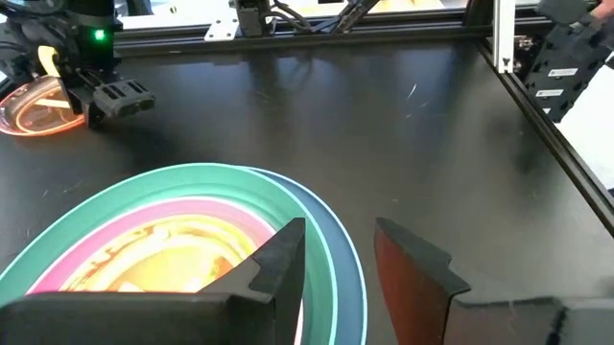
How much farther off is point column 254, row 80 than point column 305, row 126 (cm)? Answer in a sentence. Subtracting the depth of point column 305, row 126 from that of point column 254, row 80 gives 7 cm.
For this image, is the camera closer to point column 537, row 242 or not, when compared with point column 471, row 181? Yes
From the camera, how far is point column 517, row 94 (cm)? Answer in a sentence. Looking through the camera, point column 517, row 94 is about 41 cm away.
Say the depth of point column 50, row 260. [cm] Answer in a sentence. The range from the camera to point column 50, row 260 is 24 cm.
